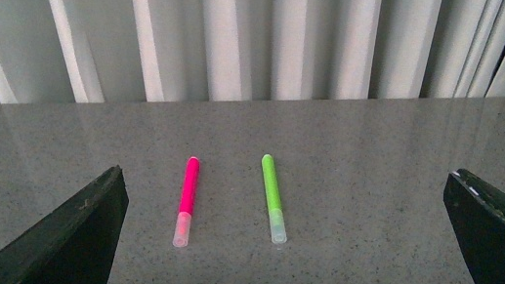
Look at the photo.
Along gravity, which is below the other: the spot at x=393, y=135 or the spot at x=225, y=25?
the spot at x=393, y=135
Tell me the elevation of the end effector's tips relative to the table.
26.9 centimetres
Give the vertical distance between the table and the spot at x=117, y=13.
15.2 centimetres
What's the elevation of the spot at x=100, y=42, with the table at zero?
10.6 centimetres
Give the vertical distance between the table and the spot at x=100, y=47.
9.8 centimetres
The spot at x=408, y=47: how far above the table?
9.7 centimetres
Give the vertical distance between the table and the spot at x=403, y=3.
16.8 centimetres
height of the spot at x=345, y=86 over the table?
2.2 centimetres
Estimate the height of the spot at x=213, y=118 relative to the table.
0.0 centimetres
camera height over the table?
33.7 centimetres
